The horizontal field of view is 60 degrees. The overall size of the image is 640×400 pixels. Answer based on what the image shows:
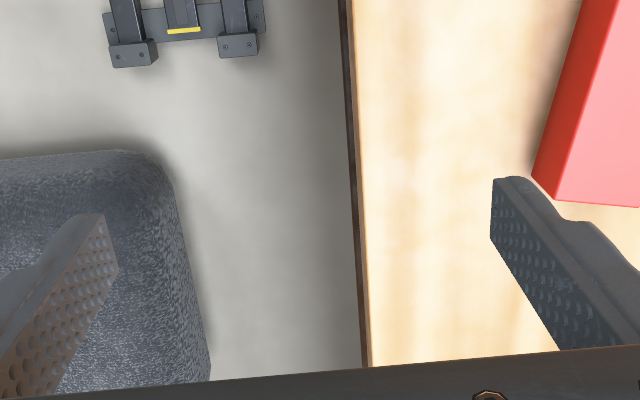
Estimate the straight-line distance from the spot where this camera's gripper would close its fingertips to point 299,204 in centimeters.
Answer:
102.7

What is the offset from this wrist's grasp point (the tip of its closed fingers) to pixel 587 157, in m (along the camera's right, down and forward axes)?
(0.158, -0.032, 0.155)

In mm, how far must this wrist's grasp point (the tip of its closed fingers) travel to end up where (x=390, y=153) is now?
201

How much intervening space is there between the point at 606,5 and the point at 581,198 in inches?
4.25

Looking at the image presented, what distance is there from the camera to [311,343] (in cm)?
135.2

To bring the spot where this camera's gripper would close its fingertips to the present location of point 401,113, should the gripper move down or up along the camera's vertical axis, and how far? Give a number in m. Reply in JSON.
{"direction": "up", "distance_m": 0.061}

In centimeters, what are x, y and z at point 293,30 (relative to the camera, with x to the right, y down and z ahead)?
(-4.9, -31.5, 103.6)

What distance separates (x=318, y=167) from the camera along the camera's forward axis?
1.155 m

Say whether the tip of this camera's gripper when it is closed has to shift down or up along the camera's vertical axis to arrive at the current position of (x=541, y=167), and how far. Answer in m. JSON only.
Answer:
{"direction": "up", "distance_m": 0.028}

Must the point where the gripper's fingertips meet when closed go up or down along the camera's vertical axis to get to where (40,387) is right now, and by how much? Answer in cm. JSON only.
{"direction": "down", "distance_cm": 3.2}

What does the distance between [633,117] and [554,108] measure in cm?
4.4

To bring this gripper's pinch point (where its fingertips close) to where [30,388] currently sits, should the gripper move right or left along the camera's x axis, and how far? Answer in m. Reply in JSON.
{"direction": "left", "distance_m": 0.053}

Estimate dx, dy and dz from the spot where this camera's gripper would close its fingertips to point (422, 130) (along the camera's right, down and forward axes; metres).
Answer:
(0.070, -0.051, 0.185)

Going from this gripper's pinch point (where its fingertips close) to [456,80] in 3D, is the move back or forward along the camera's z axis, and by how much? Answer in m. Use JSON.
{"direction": "forward", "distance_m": 0.172}

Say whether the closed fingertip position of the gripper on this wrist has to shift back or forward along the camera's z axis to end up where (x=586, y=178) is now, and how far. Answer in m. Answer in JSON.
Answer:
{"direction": "forward", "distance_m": 0.161}

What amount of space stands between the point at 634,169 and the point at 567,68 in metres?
0.070

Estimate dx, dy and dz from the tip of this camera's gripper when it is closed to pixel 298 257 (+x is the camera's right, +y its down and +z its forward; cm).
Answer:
(-4.3, 12.1, 108.3)

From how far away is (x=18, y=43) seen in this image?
3.381 ft

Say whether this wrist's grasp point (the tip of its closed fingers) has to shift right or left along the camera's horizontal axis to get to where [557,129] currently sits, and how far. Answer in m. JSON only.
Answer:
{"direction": "right", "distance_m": 0.147}

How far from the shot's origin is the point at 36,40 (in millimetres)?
1029
